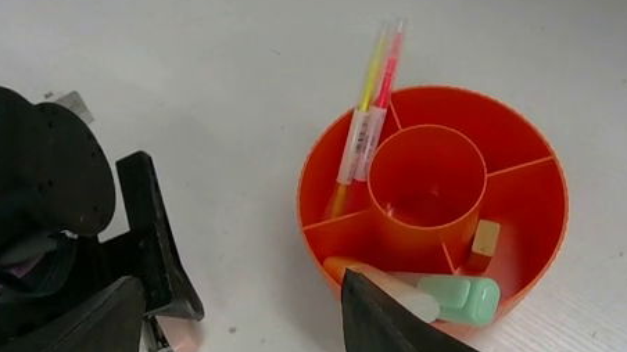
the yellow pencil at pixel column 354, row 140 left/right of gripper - right
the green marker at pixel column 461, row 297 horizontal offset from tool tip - right by 0.098 m
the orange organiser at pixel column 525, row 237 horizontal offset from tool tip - right by 0.166 m
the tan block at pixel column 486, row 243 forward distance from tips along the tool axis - 0.115 m
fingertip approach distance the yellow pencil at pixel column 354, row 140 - 0.175 m
